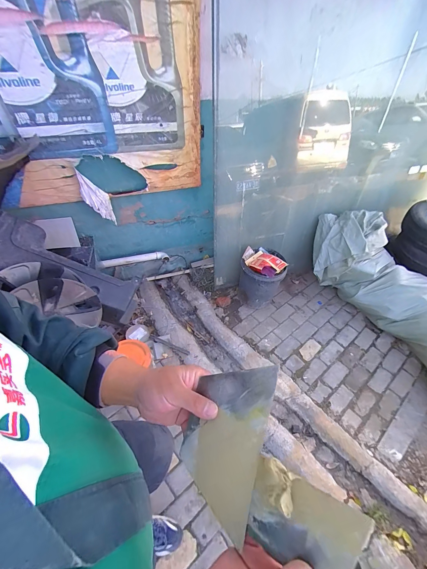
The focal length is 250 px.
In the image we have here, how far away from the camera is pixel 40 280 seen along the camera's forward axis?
117.7cm

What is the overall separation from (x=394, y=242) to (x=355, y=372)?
1223 mm

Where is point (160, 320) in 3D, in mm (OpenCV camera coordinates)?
(-367, 247, 1737)

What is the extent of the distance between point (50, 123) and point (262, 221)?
1.32 meters

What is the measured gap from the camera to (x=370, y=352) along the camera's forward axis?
1.70 meters

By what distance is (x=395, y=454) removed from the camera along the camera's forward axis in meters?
1.30

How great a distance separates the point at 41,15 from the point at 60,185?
68.1 cm

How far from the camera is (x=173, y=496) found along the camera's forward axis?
114.0 centimetres

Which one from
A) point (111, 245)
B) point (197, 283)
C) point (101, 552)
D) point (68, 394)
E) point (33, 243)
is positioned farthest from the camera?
point (197, 283)

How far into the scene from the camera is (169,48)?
1.12m

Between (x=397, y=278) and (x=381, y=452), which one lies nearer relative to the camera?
(x=381, y=452)

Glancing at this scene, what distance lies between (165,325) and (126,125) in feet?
3.85

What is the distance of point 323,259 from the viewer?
1840 mm

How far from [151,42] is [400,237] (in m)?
2.13

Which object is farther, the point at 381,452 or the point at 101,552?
the point at 381,452

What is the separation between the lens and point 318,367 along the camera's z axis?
5.234ft

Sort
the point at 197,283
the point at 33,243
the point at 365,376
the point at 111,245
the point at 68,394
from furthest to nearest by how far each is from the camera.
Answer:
the point at 197,283 > the point at 111,245 > the point at 365,376 > the point at 33,243 > the point at 68,394

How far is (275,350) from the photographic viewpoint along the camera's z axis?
1.65 meters

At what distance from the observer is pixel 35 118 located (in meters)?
1.19

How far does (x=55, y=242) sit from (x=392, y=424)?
7.370 feet

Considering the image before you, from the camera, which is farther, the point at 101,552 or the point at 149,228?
the point at 149,228

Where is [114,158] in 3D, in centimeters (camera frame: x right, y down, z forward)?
(-54.8, -69.7, 140.2)

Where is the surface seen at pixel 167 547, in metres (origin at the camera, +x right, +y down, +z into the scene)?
(-0.182, 1.042, 1.001)
